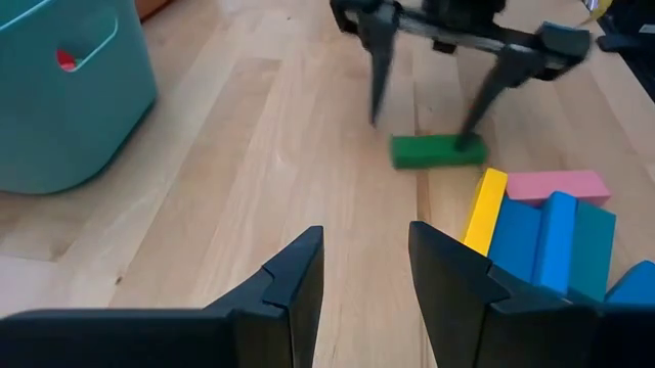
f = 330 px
the spot at <174, 266> distance from lens (millimetres) = 212
relative depth the spot at <557, 23> wrt the spot at <180, 195> (millimetres) = 168
closer to camera (the spot at <273, 65> vs the spot at <369, 281>) = spot at <369, 281>
